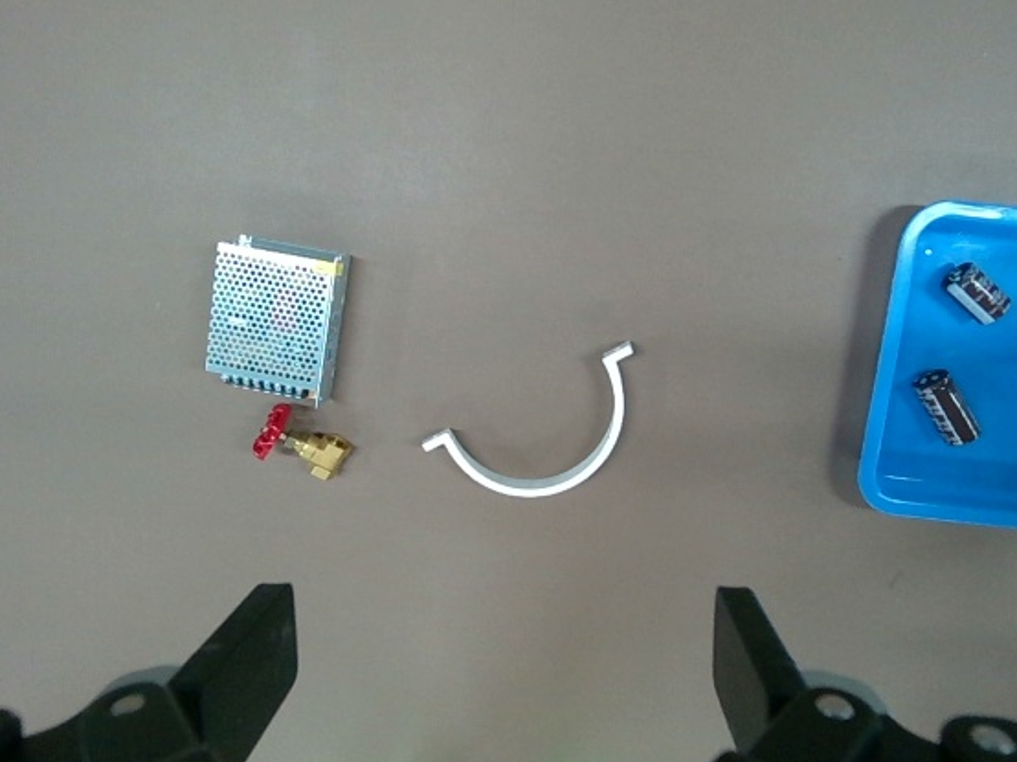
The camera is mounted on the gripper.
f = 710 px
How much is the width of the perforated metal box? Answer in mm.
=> Close to 106 mm.
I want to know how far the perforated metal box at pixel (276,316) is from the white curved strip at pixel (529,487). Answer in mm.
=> Around 257 mm, point to point.
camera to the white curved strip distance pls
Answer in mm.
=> The camera is 619 mm from the white curved strip.
